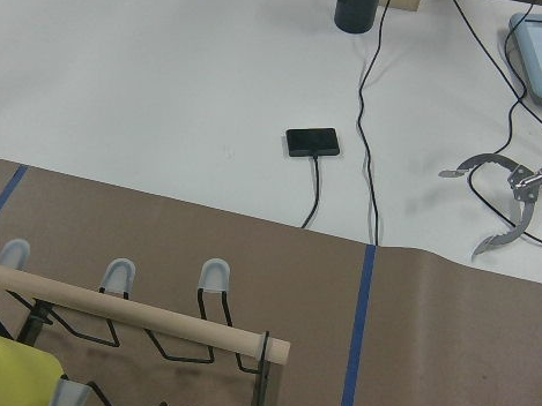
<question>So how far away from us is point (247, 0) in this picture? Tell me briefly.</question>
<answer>It's 100.7 cm away.</answer>
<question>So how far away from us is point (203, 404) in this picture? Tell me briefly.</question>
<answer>It's 46.1 cm away.</answer>
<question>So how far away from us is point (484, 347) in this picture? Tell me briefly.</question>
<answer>It's 51.1 cm away.</answer>
